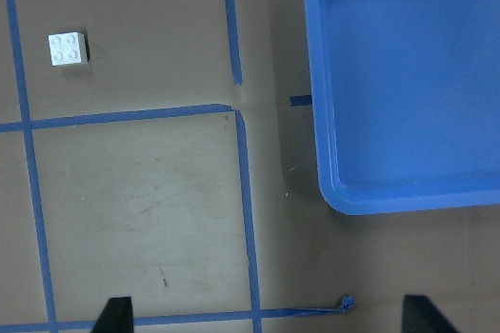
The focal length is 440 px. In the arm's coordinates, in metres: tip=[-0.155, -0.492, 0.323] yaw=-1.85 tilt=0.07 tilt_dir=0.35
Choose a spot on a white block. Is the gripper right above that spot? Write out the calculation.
White block: at (67, 46)
Going straight down, the gripper lands at: (261, 176)
Offset right in the image ≈ -0.203 m
Offset up in the image ≈ 0.147 m
Image right, in the arm's axes = (cos(yaw), sin(yaw)) = (cos(-1.85), sin(-1.85)) = (-0.276, -0.961)
Image up, in the arm's axes = (-sin(yaw), cos(yaw)) = (0.961, -0.276)
Move = offset right × image right + offset up × image up = -0.203 × (-0.276, -0.961) + 0.147 × (0.961, -0.276) = (0.197, 0.155) m
New position = tip + move = (-0.155, -0.492) + (0.197, 0.155) = (0.042, -0.337) m
Distance to move = √(0.197² + 0.155²) = 0.251 m
Lined up (within 0.02 m)? 0.251 ≥ 0.02, so no
